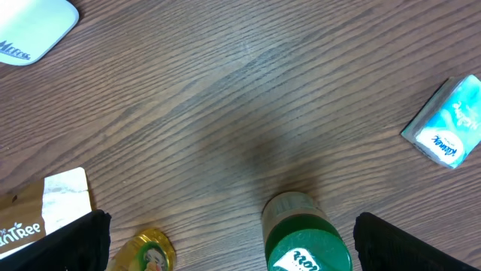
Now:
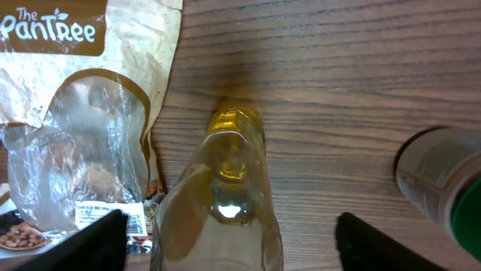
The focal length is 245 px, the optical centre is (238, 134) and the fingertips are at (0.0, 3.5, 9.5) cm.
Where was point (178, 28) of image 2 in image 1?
[89, 200]
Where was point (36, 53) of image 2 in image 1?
[10, 250]
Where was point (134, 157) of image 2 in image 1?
out of view
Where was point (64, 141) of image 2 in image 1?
out of view
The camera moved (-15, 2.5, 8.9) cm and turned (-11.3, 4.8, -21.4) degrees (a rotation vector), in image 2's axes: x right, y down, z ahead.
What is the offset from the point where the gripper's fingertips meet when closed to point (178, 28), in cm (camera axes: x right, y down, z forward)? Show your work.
In image 1: (89, 200)
Lens distortion: small
With the camera's turn undone = (89, 200) rotated by (11.3, -4.8, 21.4) degrees = (56, 89)
Shift in x = 56 − 178 = -122 px
Pixels from centre = 56 − 238 = -182 px
Depth = (focal length × move right − pixels from centre × move ahead) ÷ shift = (245 × (-15) − (-182) × 8.9) ÷ (-122) = (-3675 − (-1619.8)) ÷ (-122) = -2055.2 ÷ (-122) = 16.8 cm
Right of the camera = (x − centre x) × depth ÷ focal length = (178 − 238) × 16.8 ÷ 245 = -4.1 cm
Down from the camera = (y − centre y) × depth ÷ focal length = (28 − 134) × 16.8 ÷ 245 = -7.3 cm
From the fingertips = (right, down, depth) − fingertips = (-4.1, -7.3, 16.8) − (0.0, 3.5, 9.5) = (-4.1, -10.8, 7.3) cm
Is that point where the fingertips would close? no
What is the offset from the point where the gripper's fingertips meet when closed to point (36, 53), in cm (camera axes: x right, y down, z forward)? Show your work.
In image 1: (10, 250)
Lens distortion: small
With the camera's turn undone = (10, 250) rotated by (11.3, -4.8, 21.4) degrees = (-41, 107)
Shift in x = -41 − 36 = -77 px
Pixels from centre = -41 − 238 = -279 px
Depth = (focal length × move right − pixels from centre × move ahead) ÷ shift = (245 × (-15) − (-279) × 8.9) ÷ (-77) = (-3675 − (-2483.1)) ÷ (-77) = -1191.9 ÷ (-77) = 15.5 cm
Right of the camera ≈ -13.0 cm
Down from the camera ≈ -5.2 cm
From the fingertips = (right, down, depth) − fingertips = (-13.0, -5.2, 15.5) − (0.0, 3.5, 9.5) = (-13.0, -8.7, 6.0) cm
Is that point where the fingertips would close? no
